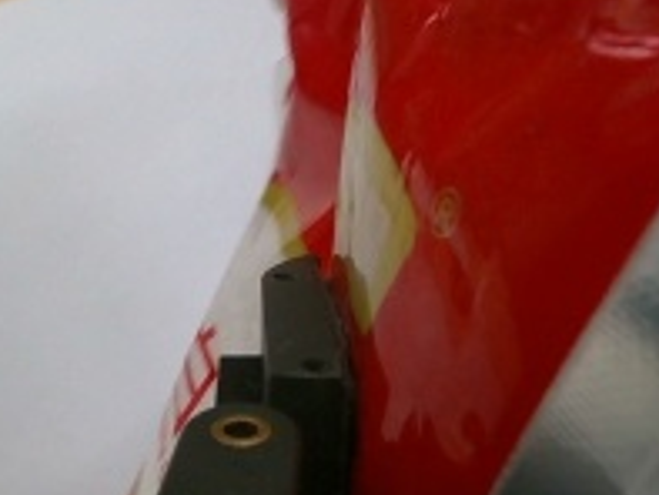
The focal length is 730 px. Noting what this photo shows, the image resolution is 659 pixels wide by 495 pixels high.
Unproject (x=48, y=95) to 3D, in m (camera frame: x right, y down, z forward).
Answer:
(-0.121, -0.065, 0.308)

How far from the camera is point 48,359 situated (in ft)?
0.79

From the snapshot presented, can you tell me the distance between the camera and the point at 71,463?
0.22 m

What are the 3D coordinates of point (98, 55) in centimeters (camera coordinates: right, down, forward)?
(-10.6, -8.8, 33.2)

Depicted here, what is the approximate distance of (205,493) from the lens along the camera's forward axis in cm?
6.3

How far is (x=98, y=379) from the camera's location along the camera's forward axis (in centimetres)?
24.2

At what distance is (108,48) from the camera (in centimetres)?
33.7

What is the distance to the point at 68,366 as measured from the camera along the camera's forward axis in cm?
24.1

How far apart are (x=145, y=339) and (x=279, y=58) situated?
175 mm

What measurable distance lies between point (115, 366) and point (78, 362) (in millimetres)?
13

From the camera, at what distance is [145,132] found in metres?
0.32

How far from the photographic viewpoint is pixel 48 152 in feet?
0.95

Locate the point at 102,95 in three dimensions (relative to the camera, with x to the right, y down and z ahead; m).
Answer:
(-0.101, -0.067, 0.318)

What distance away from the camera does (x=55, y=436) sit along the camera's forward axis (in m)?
0.23
